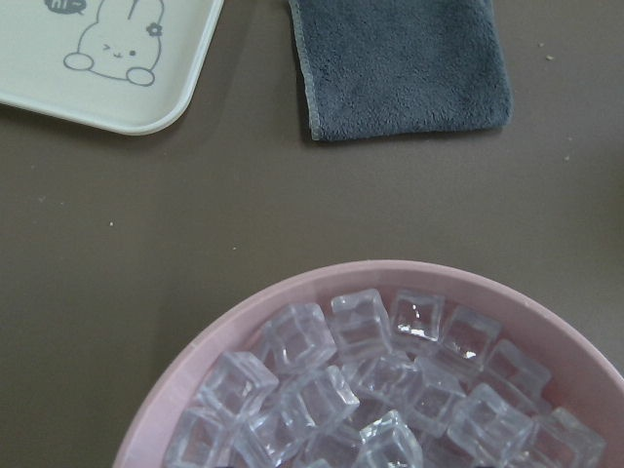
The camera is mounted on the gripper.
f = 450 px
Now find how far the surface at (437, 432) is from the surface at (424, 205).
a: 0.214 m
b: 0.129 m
b
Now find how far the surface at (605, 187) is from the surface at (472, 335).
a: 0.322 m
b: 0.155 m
b
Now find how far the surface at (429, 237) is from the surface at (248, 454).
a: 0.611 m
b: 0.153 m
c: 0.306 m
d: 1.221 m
b
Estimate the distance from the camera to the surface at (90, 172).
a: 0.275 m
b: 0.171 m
a
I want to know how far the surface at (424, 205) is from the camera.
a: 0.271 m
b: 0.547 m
a
